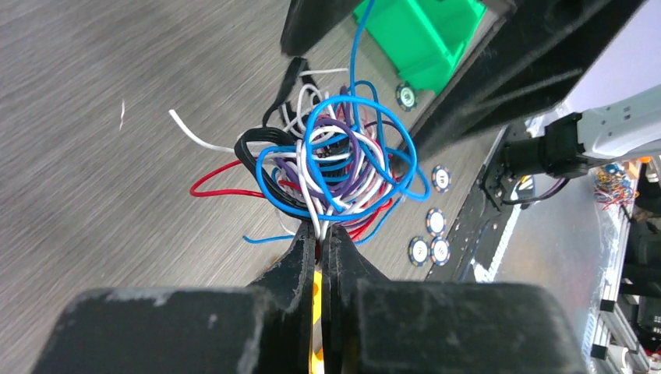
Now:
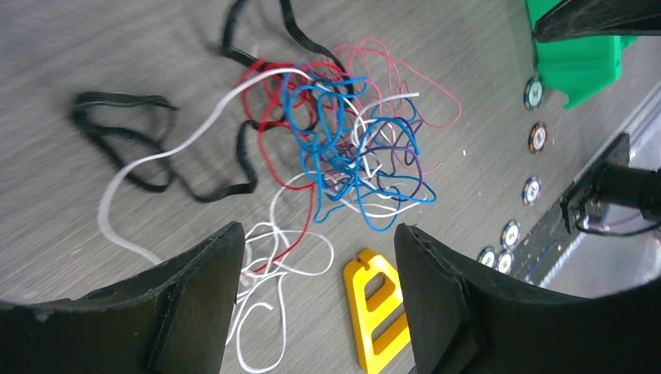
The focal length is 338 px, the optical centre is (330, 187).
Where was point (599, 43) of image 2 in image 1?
[428, 41]
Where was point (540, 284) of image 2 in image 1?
[491, 267]
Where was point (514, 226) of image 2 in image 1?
[435, 213]
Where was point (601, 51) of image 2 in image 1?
[432, 48]
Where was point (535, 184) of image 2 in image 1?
[442, 172]
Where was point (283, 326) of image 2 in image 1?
hidden
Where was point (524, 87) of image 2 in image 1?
[394, 93]
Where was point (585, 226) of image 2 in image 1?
[512, 199]
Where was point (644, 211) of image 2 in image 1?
[550, 173]
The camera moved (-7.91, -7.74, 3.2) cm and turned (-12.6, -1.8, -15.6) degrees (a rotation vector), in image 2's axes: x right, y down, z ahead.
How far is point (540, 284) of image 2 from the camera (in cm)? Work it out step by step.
In image 1: (491, 267)
Lens distortion: small
Without the rotation = (491, 267) rotated by (12.6, 1.8, 15.6) degrees = (480, 233)
Shift in x = 480 - 540 = -60 px
Pixels from centre = 480 - 330 = 150 px
Depth = (focal length * move right - pixels from centre * move ahead) / shift = (338 * (-7.91) - 150 * 3.2) / (-60) = (-2673.58 - 480) / (-60) = -3153.58 / (-60) = 52.6 cm
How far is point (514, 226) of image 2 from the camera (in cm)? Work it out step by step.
In image 1: (435, 213)
Lens distortion: small
Without the rotation = (435, 213) rotated by (12.6, 1.8, 15.6) degrees = (446, 168)
Shift in x = 446 - 514 = -68 px
Pixels from centre = 446 - 330 = 116 px
Depth = (focal length * move right - pixels from centre * move ahead) / shift = (338 * (-7.91) - 116 * 3.2) / (-68) = (-2673.58 - 371.2) / (-68) = -3044.78 / (-68) = 44.8 cm
